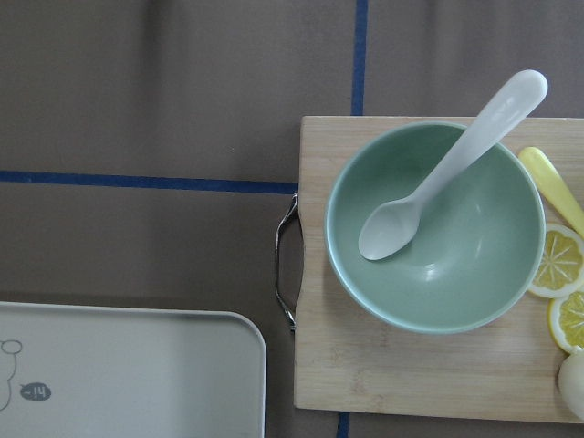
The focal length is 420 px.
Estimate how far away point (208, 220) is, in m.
0.366
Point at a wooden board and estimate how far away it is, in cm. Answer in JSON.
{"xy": [359, 364], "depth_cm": 33.8}
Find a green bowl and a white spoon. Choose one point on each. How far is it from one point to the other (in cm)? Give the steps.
Green bowl: pixel (469, 264), depth ≈ 30.0 cm
White spoon: pixel (390, 227), depth ≈ 30.7 cm
Gap across the image ≈ 6.1 cm
Depth gap = 30.7 - 30.0 = 0.7 cm
Straight-line distance = √(gap across the image² + depth gap²) = √(6.1² + 0.7²) = 6.1 cm
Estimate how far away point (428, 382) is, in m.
0.335
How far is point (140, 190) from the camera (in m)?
0.371
